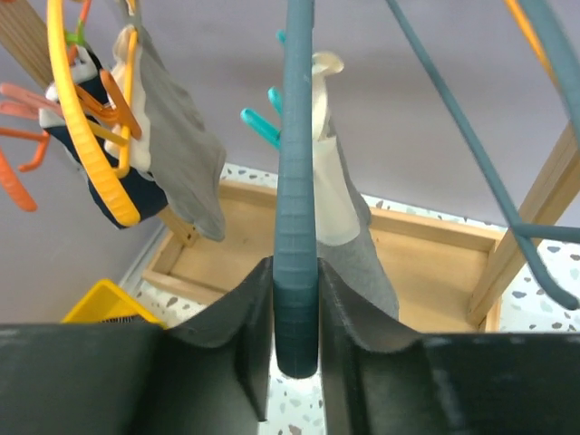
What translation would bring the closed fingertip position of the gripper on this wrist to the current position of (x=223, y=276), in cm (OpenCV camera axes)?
(-13.2, 7.9, 49.5)

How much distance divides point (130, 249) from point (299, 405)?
47.7 cm

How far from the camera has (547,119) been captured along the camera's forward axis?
42.9 centimetres

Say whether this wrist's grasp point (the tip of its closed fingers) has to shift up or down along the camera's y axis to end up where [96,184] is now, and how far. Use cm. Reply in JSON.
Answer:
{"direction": "up", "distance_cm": 4.2}

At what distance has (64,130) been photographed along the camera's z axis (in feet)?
1.17

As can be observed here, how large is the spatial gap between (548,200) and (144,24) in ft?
2.05

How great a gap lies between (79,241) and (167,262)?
160 mm

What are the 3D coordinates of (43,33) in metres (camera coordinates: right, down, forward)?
(-0.269, -0.201, 0.374)

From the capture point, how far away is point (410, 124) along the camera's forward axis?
0.52 meters

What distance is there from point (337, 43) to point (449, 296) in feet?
1.33

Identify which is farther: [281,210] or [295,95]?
[295,95]

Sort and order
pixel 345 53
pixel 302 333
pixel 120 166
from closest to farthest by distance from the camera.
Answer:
1. pixel 302 333
2. pixel 120 166
3. pixel 345 53

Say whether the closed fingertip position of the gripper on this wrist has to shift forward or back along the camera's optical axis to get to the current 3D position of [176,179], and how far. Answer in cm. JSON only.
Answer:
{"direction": "forward", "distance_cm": 20.0}

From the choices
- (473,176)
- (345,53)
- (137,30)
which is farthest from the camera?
(473,176)

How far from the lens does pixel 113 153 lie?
0.895 ft

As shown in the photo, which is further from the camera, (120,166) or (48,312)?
(48,312)

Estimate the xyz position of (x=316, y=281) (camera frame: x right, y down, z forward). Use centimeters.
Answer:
(0.7, 2.1, 12.7)

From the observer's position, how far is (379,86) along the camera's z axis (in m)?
0.49

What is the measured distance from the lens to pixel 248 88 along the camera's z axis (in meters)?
0.60

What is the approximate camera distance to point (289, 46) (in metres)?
0.17

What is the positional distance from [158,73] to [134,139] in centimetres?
19.1

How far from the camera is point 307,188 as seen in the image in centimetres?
14.0

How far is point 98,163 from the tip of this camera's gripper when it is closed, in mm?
148

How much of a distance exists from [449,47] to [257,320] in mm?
428

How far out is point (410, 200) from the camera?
659 mm

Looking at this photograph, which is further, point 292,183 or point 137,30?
point 137,30

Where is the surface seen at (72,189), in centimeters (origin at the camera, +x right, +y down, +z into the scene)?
(-38.5, -5.7, 60.6)
